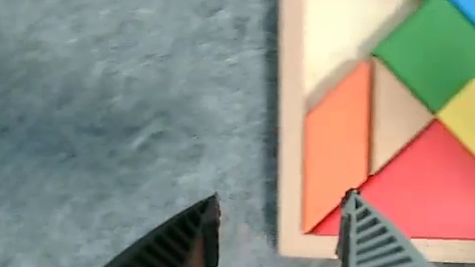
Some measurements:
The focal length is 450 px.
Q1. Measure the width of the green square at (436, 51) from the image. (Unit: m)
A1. 0.036 metres

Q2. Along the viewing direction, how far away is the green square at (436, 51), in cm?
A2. 18.4 centimetres

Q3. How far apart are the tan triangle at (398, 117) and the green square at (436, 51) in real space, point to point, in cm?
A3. 3.0 centimetres

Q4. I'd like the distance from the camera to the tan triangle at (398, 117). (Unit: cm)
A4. 18.9 centimetres

